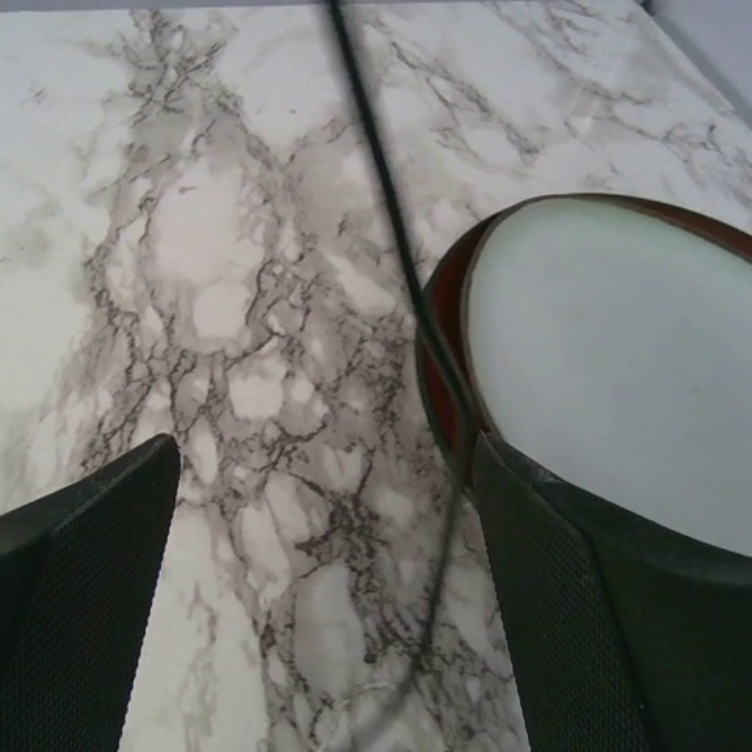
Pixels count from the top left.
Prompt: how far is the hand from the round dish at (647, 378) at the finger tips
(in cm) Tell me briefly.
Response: roughly 15.7 cm

